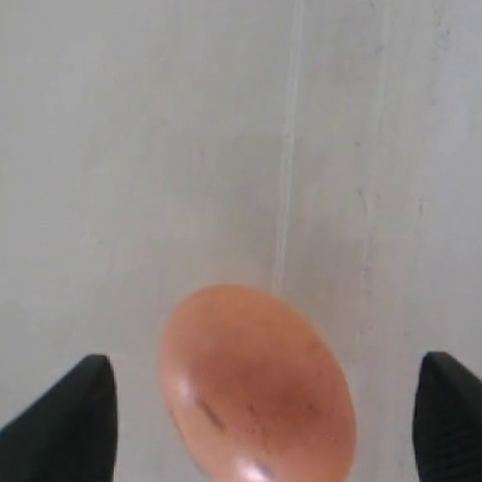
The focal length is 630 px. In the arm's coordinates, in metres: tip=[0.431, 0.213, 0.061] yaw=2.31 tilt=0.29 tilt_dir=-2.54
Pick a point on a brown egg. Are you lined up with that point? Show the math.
Brown egg: pixel (255, 388)
Spot straight below the gripper: (263, 365)
Offset right in the picture ≈ -0.002 m
Offset up in the picture ≈ -0.005 m
Picture right, in the arm's axes = (cos(yaw), sin(yaw)) = (cos(2.31), sin(2.31)) = (-0.674, 0.739)
Picture up, in the arm's axes = (-sin(yaw), cos(yaw)) = (-0.739, -0.674)
Move = offset right × picture right + offset up × picture up = -0.002 × (-0.674, 0.739) + (-0.005) × (-0.739, -0.674) = (0.005, 0.002) m
Goal = tip + move = (0.431, 0.213) + (0.005, 0.002) = (0.436, 0.215) m
Distance to move = √(0.005² + 0.002²) = 0.005 m
Lined up (within 0.02 m)? 0.005 < 0.02, so yes
